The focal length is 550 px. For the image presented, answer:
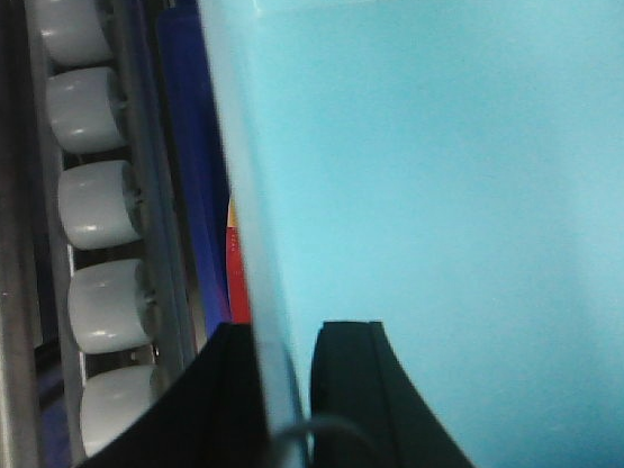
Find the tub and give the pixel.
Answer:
(449, 181)

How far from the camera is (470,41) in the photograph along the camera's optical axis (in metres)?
0.205

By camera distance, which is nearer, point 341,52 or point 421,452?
point 421,452

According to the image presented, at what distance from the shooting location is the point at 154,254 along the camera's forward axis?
23.3cm

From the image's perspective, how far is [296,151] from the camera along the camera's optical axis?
0.663 feet

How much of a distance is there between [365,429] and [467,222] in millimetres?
136

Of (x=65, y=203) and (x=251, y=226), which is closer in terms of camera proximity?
(x=251, y=226)

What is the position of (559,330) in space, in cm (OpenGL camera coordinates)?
(8.7, -3.4, -20.4)

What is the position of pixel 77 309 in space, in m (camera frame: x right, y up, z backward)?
(-0.087, -0.028, -0.206)

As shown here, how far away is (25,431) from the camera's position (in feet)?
0.737

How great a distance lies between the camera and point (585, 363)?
0.666 ft

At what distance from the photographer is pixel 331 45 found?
0.203m

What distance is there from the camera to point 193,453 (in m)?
0.072

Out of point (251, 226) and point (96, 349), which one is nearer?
point (251, 226)

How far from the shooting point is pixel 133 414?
20.0cm

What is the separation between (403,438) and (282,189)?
13.2 centimetres

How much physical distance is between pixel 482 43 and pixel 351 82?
51 mm

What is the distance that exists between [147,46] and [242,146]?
10.7 centimetres
